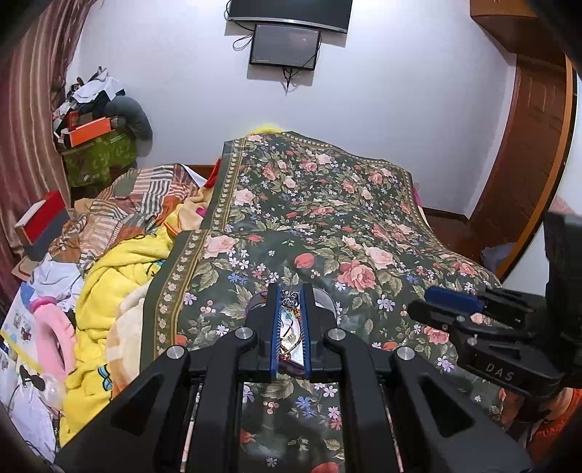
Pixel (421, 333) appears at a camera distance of 258 millimetres.
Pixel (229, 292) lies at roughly 263 millimetres from the camera.
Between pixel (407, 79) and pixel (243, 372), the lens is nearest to pixel (243, 372).
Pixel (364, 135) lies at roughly 1412 millimetres from the camera.
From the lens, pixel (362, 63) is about 1080 millimetres away.
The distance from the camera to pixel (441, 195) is 1742 millimetres.
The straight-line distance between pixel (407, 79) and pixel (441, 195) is 1118 millimetres.
